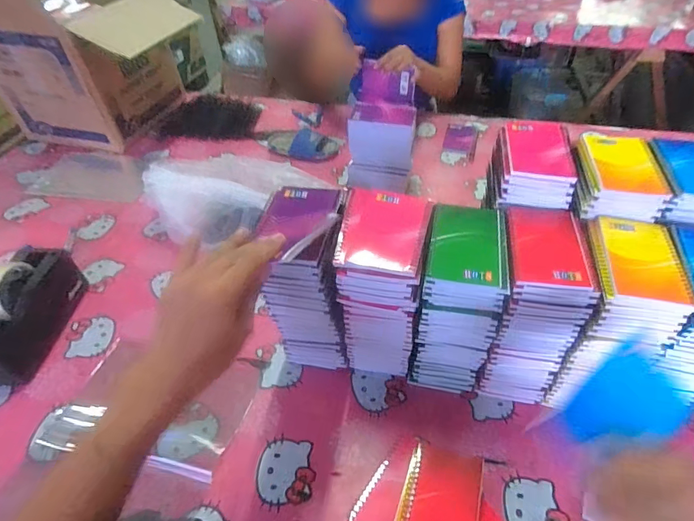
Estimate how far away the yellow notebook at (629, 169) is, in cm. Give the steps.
Endpoints: (579, 138), (670, 192)
Actual size: about 13.7 cm
Apparent size = sqrt((670 - 579)^2 + (192 - 138)^2) = 106 px
Focal length: about 420 px
Distance = focal length * actual size / apparent size = 420 * 13.7 / 106 = 54.3 cm
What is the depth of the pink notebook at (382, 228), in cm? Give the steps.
Endpoints: (341, 224), (424, 241)
Actual size: about 10.2 cm
Apparent size = sqrt((424 - 341)^2 + (241 - 224)^2) = 85 px
Distance = focal length * actual size / apparent size = 420 * 10.2 / 85 = 50.4 cm
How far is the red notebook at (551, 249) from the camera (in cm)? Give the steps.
Endpoints: (509, 250), (588, 250)
Actual size: about 9.1 cm
Apparent size = 588 - 509 = 79 px
Distance = focal length * actual size / apparent size = 420 * 9.1 / 79 = 48.4 cm
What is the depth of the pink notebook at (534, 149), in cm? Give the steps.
Endpoints: (503, 153), (570, 153)
Actual size: about 9.1 cm
Apparent size = 570 - 503 = 67 px
Distance = focal length * actual size / apparent size = 420 * 9.1 / 67 = 57.0 cm
